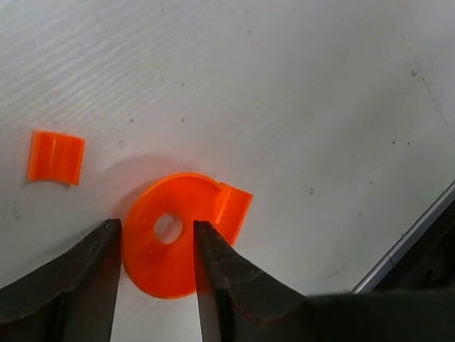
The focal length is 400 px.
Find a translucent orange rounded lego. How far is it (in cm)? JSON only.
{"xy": [161, 267], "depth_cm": 15.5}
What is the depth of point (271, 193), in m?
0.18
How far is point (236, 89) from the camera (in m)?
0.16
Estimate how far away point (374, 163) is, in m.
0.21
